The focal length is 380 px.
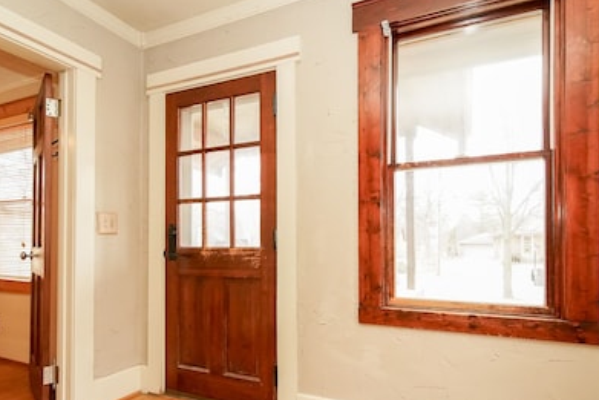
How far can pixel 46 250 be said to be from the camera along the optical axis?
232cm

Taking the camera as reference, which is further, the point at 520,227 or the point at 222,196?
the point at 222,196

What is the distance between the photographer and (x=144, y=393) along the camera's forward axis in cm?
250

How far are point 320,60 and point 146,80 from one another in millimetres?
1323

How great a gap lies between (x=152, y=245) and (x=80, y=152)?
74 centimetres

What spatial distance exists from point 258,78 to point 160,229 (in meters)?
1.19

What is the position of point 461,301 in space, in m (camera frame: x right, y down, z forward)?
(0.81, 0.51, 1.89)

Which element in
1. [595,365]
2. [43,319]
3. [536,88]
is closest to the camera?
[595,365]

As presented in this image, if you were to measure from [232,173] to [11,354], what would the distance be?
283 centimetres

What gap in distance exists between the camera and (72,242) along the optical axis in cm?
225

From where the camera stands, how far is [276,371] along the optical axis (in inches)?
85.0

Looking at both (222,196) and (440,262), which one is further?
(222,196)

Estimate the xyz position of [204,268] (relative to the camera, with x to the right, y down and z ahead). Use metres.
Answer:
(-0.62, 0.46, 2.44)

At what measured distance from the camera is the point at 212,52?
2.57 metres

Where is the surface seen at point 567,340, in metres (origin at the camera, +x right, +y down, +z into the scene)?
(1.14, 0.61, 1.61)

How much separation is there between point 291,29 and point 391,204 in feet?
3.88

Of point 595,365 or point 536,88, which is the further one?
point 536,88

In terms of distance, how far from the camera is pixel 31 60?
2.22m

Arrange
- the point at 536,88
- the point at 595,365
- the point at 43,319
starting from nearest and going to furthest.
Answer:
the point at 595,365 < the point at 536,88 < the point at 43,319

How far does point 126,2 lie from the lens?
246 cm

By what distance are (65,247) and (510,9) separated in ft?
8.86

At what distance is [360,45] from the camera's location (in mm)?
2140

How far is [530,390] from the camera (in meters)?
1.66
